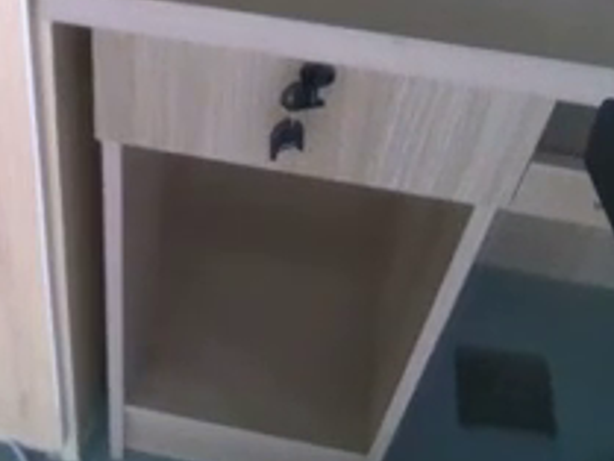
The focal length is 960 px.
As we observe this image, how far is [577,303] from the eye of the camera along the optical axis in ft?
4.33

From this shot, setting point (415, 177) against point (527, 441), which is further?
point (527, 441)

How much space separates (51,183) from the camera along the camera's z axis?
27.70 inches

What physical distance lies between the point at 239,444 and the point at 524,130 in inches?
21.64

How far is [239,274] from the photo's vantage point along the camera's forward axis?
113.4cm

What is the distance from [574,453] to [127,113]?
77.0 centimetres

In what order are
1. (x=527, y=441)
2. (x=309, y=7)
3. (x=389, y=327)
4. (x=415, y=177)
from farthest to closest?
(x=527, y=441)
(x=389, y=327)
(x=415, y=177)
(x=309, y=7)

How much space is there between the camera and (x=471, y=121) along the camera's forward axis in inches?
25.30

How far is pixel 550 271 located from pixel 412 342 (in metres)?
0.51

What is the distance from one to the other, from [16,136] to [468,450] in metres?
0.72

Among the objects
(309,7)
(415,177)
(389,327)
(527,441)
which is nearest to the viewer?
(309,7)

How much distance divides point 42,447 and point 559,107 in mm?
655

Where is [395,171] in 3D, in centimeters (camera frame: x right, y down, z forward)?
(5.7, -4.0, 68.1)

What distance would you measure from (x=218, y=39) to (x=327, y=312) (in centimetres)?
58.9

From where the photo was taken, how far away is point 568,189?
0.68 metres

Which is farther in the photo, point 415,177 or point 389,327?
point 389,327

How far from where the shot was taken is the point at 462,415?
1.20 meters

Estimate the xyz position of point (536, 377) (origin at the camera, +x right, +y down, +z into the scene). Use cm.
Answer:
(26.8, 17.7, 124.7)

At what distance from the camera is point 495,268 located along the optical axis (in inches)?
52.28

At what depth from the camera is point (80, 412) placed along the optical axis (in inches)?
38.65

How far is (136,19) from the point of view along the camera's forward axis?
0.58m

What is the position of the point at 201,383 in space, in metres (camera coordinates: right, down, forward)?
(-0.117, 0.167, 1.050)
